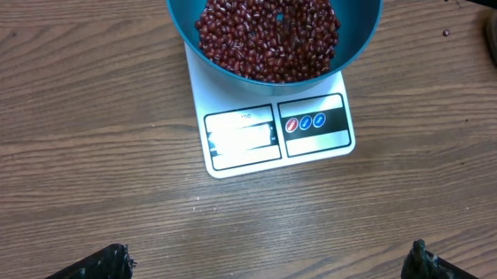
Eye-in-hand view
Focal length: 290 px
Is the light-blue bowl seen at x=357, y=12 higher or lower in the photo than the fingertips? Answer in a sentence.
In the photo, the light-blue bowl seen at x=357, y=12 appears higher than the fingertips.
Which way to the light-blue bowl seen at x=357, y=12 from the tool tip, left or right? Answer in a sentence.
From the hand's current position, the light-blue bowl seen at x=357, y=12 is to the right.
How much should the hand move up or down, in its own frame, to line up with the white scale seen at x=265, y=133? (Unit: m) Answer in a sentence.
The TCP, moving up or down in the gripper's frame to center on the white scale seen at x=265, y=133, needs to go 0.030 metres down.
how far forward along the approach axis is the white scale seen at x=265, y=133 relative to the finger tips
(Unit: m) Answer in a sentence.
Along the gripper's pointing direction, the white scale seen at x=265, y=133 lies ahead of the fingertips by 0.198 metres.
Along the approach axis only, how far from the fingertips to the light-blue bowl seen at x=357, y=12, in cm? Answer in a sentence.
The fingertips would come level with the light-blue bowl seen at x=357, y=12 after a forward move of 21.2 centimetres.
